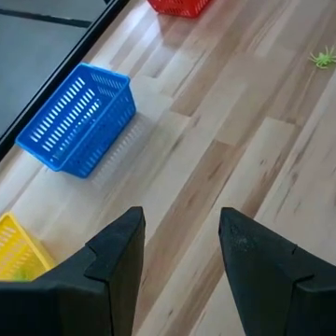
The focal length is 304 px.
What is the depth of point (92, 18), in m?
2.369
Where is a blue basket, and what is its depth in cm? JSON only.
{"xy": [79, 123], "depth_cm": 47.6}
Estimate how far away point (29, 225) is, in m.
0.416
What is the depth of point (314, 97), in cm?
34.2
